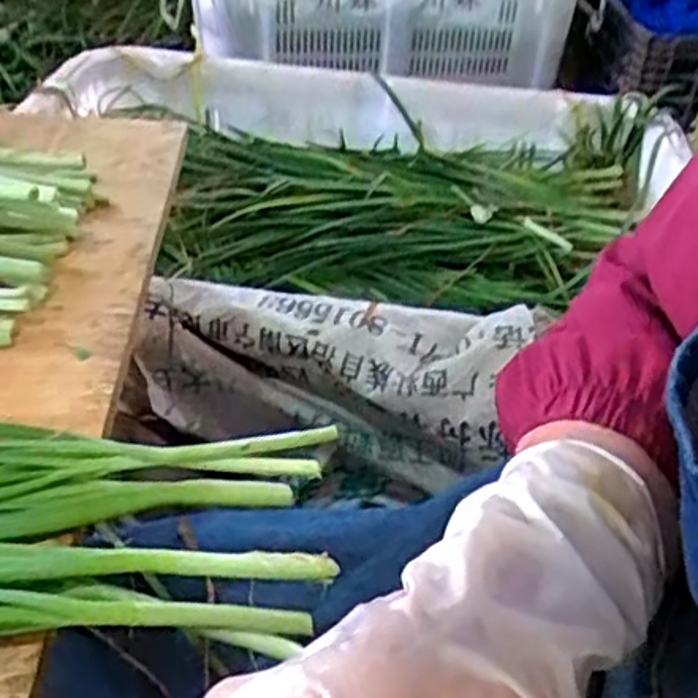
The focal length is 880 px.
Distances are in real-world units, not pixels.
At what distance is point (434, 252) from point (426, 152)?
18.1 cm

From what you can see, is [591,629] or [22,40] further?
[22,40]

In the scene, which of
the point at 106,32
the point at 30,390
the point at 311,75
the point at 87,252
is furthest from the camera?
the point at 106,32

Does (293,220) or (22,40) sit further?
(22,40)

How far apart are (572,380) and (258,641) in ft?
0.463

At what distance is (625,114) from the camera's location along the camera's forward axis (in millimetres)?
923

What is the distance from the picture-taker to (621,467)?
0.280m

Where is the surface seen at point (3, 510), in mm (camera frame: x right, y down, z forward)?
(-117, 55, 305)

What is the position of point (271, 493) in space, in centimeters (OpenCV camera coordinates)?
(-2.8, 5.3, 32.8)

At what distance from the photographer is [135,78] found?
3.141ft

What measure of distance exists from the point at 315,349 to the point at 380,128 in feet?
1.446

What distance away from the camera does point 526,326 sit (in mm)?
616

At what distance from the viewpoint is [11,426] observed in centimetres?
33.7

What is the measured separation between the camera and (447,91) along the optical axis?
974 mm

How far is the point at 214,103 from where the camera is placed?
95.5cm

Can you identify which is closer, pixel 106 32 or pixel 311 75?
pixel 311 75

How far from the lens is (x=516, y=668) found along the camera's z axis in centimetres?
22.6

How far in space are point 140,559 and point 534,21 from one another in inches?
48.72

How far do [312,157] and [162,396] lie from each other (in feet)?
1.165

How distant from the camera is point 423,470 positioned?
0.689m

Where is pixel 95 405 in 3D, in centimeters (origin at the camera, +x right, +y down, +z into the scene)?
(-10.1, 2.3, 35.8)

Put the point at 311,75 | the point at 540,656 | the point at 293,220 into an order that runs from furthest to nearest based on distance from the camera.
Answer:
the point at 311,75 → the point at 293,220 → the point at 540,656

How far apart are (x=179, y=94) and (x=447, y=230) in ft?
1.135
